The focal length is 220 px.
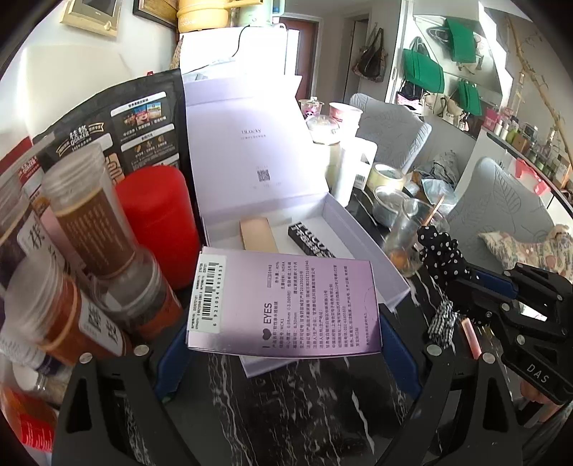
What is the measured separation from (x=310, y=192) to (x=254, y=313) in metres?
0.304

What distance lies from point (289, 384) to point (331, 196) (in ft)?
0.980

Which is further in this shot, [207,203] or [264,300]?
[207,203]

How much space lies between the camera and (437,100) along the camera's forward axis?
1.481 meters

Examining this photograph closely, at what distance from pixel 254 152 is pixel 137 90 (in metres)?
0.219

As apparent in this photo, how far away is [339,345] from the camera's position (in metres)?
0.088

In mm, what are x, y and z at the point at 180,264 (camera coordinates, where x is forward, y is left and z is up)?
(254, 132, -27)

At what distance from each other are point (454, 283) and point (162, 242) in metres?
0.271

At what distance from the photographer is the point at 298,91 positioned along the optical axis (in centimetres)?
316.6

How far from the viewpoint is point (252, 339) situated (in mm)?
85

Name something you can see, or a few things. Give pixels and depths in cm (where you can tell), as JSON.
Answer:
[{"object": "black marble table", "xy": [287, 394], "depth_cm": 20.3}, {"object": "black stick-shaped pack", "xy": [312, 244], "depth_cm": 33.6}, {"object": "flat purple carton", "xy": [287, 298], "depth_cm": 9.6}, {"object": "open white gift box", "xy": [358, 229], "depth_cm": 32.6}, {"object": "pink stick", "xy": [471, 337]}, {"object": "tan box", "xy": [258, 233], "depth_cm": 31.7}]

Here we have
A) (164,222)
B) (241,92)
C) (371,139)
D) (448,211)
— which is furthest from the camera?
(448,211)

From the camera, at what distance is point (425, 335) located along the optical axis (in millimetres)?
256

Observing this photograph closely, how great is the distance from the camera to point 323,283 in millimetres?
103

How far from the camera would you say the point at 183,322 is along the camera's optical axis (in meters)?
0.087

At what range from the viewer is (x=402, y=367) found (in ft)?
0.226

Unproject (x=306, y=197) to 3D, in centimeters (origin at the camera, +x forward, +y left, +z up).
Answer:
(36.8, -3.5, 7.7)

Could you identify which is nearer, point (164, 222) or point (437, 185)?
point (164, 222)
